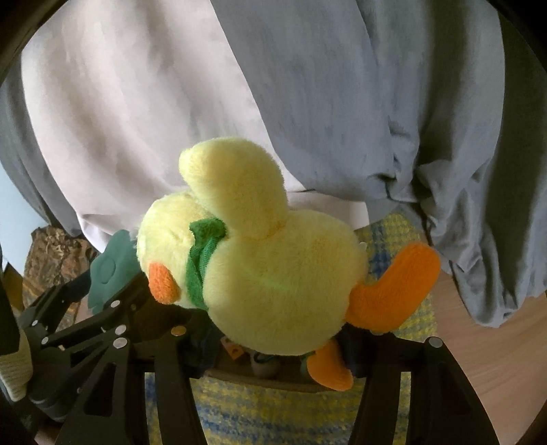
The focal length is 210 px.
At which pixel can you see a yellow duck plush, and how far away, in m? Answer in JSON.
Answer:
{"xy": [274, 274], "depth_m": 0.070}

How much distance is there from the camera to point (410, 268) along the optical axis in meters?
0.058

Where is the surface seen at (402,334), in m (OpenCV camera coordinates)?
(0.184, 0.145, 0.245)

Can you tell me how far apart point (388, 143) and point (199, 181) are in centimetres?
24.6

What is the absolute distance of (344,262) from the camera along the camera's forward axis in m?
0.070

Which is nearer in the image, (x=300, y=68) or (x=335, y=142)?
(x=300, y=68)

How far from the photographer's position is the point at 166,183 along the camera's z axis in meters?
0.336

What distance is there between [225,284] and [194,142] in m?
0.255

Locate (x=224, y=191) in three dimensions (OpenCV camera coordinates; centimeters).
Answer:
(-1.7, -1.4, 6.6)

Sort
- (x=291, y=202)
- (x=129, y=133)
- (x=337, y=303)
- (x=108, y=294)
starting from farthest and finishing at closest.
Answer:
1. (x=291, y=202)
2. (x=129, y=133)
3. (x=108, y=294)
4. (x=337, y=303)

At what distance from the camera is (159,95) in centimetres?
19.0

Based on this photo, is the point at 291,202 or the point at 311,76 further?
the point at 291,202

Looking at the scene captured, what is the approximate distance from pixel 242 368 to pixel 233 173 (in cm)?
26.9

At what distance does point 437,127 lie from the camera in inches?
7.17

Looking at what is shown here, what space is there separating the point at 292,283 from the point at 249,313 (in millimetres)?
19

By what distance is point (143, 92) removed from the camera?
178 millimetres

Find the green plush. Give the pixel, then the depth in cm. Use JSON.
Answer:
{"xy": [109, 270], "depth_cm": 12.4}

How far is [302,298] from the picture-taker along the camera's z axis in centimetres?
6.8

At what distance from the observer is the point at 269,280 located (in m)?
0.070
